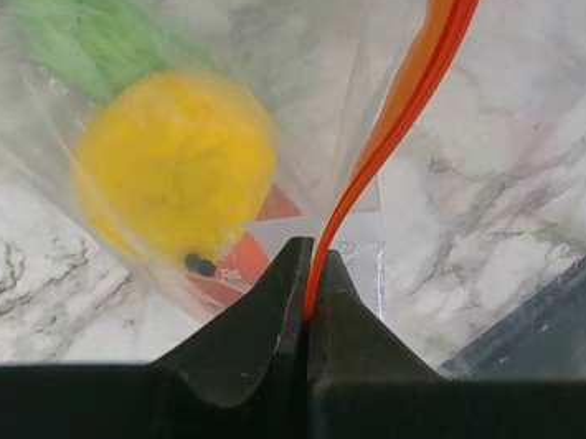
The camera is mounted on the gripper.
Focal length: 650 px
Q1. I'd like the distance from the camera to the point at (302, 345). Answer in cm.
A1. ~9.2cm

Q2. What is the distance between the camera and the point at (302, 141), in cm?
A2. ~33.2cm

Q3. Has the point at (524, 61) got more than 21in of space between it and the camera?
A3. nope

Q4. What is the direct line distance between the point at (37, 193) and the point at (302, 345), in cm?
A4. ~24.1cm

